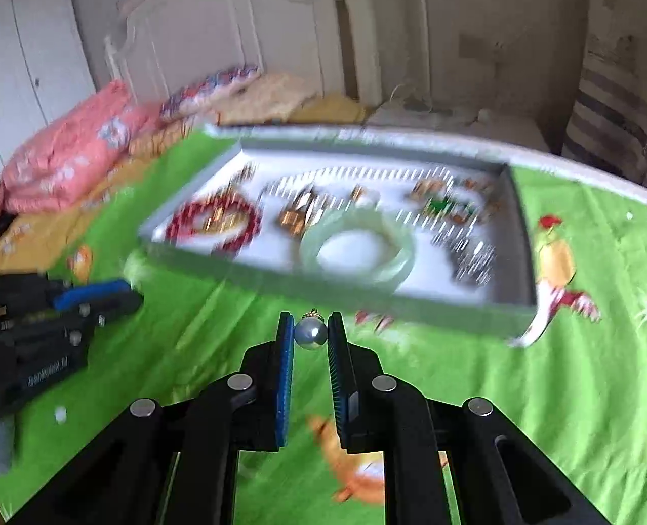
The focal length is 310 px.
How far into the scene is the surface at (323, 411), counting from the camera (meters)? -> 0.146 m.
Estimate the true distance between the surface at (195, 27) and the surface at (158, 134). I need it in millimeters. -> 555 mm.
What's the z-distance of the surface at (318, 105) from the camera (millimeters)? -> 902 mm.
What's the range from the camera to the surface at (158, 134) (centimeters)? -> 86.6 cm.
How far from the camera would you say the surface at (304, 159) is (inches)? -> 12.3 in.
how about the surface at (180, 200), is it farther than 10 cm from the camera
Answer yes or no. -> Yes.
